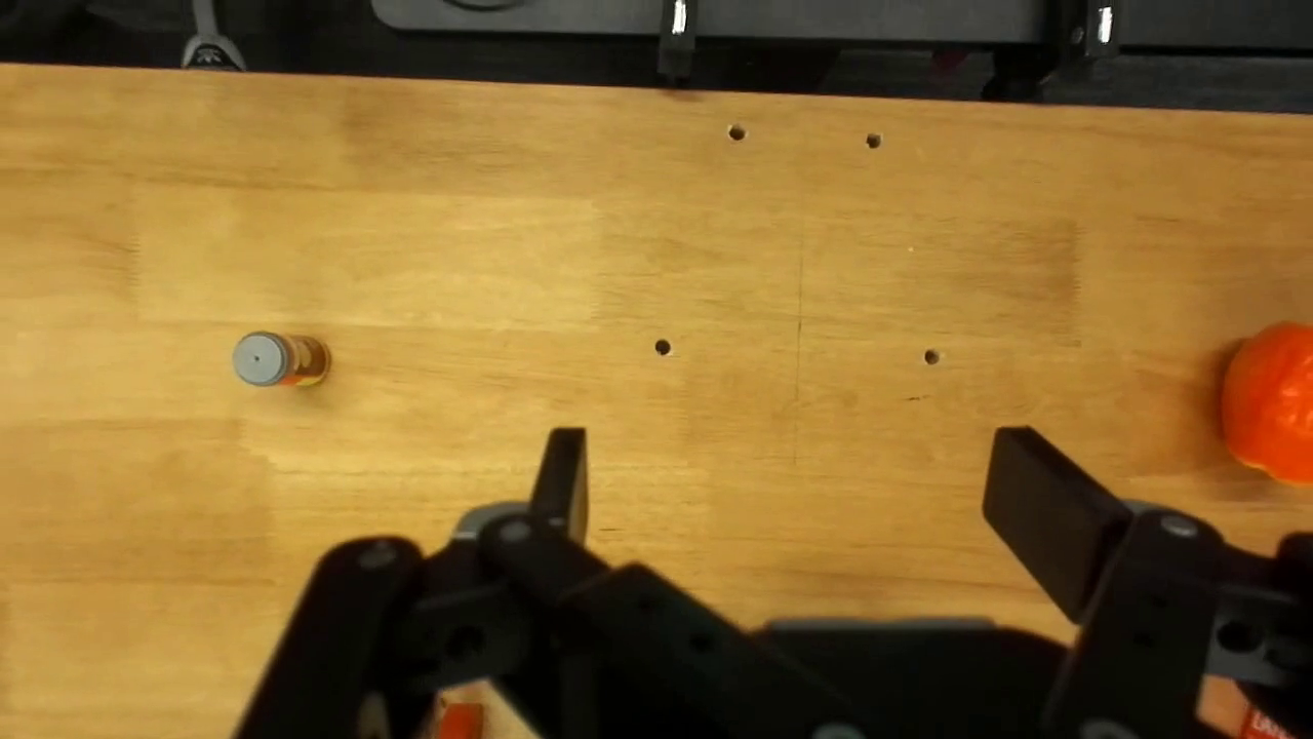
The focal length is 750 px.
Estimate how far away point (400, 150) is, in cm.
43.6
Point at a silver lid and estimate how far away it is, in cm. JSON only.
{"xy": [262, 352], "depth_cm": 38.0}
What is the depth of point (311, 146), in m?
0.435
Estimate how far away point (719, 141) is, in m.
0.442
